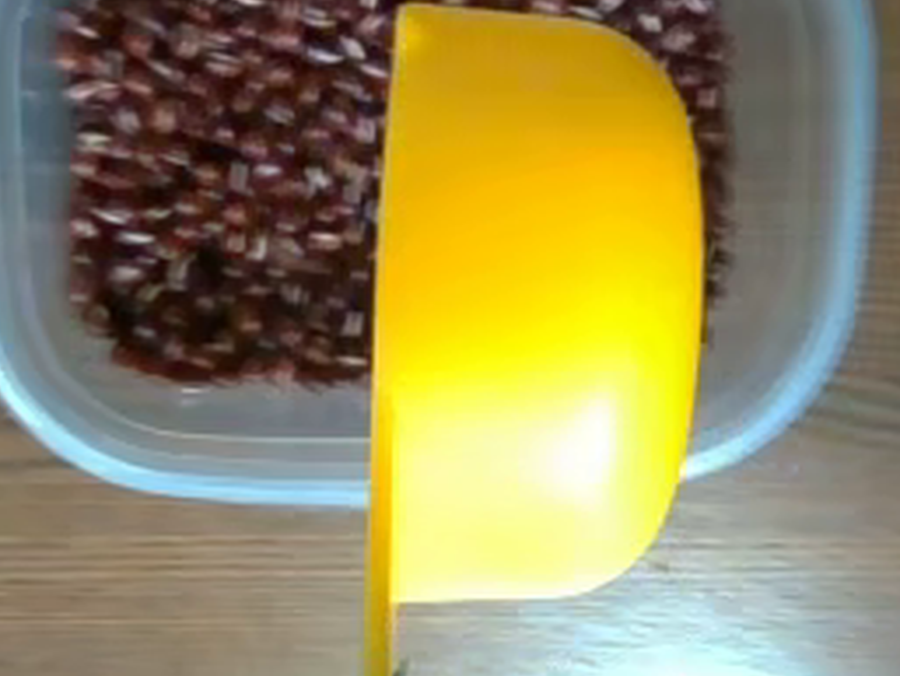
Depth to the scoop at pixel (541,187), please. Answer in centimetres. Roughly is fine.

10

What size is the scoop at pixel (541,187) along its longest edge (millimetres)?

58

